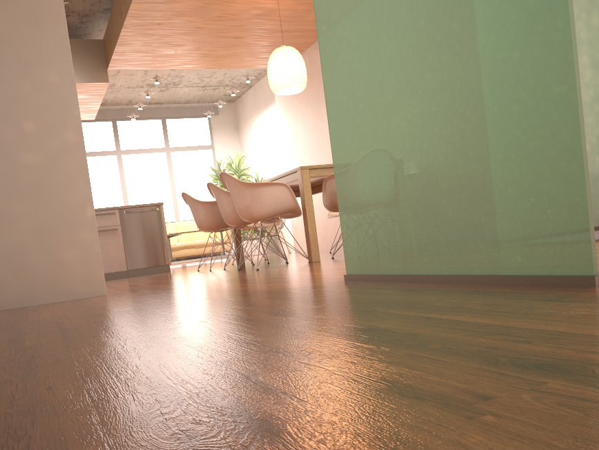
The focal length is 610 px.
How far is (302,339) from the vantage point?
1.26 meters

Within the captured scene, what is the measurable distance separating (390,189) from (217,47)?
247 inches

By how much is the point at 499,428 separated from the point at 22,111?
404 cm

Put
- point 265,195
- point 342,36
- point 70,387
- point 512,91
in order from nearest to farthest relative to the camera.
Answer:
point 70,387, point 512,91, point 342,36, point 265,195

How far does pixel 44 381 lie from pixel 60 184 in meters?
3.13

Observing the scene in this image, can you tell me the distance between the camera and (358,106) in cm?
248

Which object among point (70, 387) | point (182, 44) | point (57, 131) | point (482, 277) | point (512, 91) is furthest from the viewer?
point (182, 44)

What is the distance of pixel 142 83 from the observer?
11.4 meters

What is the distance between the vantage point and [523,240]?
173 centimetres

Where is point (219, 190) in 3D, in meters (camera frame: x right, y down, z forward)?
(-0.76, -0.32, 5.79)

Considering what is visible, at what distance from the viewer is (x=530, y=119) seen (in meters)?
1.67

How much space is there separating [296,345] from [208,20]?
21.3ft

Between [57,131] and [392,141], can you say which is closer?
[392,141]

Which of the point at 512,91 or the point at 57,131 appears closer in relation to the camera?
the point at 512,91

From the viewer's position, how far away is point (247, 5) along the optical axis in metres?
6.83

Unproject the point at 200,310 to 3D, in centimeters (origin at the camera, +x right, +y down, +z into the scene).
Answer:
(-36, 31, 217)

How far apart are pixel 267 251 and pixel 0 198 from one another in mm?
9131

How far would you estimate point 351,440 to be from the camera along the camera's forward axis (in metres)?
0.61

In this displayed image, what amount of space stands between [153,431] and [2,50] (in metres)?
3.91

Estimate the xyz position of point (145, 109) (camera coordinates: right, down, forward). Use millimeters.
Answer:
(-3208, -2391, 12885)

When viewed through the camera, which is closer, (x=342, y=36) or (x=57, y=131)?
(x=342, y=36)

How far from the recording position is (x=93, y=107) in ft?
31.2

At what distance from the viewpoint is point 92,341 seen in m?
1.67
